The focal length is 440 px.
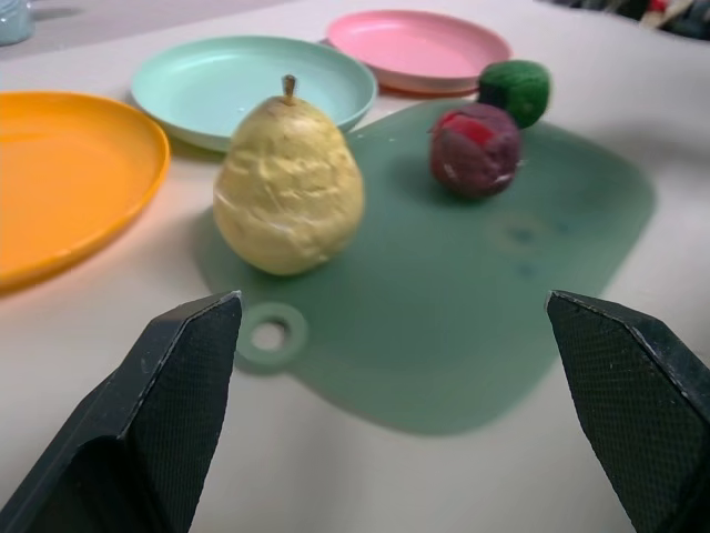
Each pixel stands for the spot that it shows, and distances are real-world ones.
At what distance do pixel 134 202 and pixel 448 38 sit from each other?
16.10 inches

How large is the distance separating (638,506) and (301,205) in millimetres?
149

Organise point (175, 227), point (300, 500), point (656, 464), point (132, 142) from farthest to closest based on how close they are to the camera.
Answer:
1. point (132, 142)
2. point (175, 227)
3. point (300, 500)
4. point (656, 464)

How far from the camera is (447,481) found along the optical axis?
162 millimetres

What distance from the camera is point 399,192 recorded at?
0.937 ft

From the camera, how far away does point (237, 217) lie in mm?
189

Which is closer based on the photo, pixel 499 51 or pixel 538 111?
pixel 538 111

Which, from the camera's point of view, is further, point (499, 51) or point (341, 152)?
point (499, 51)

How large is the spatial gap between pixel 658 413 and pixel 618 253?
0.230 metres

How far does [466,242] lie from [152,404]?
21.8 cm

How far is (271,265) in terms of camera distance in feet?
0.672

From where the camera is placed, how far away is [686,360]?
65 millimetres

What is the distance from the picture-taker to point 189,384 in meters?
0.072

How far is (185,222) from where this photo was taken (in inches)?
9.97

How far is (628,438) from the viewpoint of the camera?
7.1 cm

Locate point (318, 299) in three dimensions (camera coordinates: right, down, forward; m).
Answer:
(-0.018, 0.016, 0.217)

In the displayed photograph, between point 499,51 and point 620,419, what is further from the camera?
point 499,51

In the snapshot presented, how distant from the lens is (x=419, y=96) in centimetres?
40.3

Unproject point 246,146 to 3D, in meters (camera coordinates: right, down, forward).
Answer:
(-0.045, -0.050, 0.180)

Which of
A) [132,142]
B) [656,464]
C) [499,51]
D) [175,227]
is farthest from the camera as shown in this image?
[499,51]

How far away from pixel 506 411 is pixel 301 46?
370 millimetres

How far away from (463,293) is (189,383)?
17.7 cm

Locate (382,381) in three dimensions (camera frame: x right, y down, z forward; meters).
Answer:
(0.011, 0.049, 0.188)
